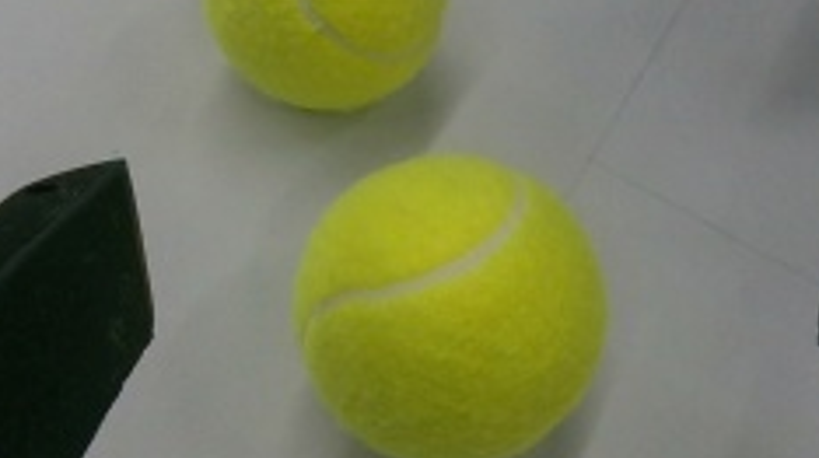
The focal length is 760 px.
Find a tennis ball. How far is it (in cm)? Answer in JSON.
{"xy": [449, 302], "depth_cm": 13.5}
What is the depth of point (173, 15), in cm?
24.3
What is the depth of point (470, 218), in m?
0.141
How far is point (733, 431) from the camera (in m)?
0.195
